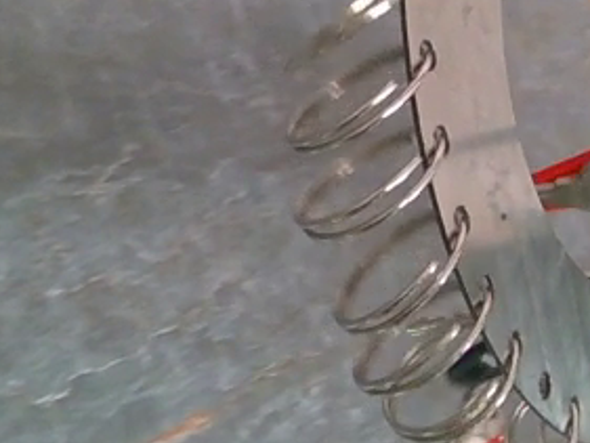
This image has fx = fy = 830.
Between point (288,202) and point (570,435), the one lying at greater depth is point (288,202).
Depth-wise, point (538,28) exceeds point (309,301) by 292 mm.
From the camera's viewpoint, the farther of point (78,414) and point (208,225) is point (208,225).
The range from the camera to point (93,169) is 279 mm.
The direct distance between point (570,435) and point (93,169) works out to 190 mm.
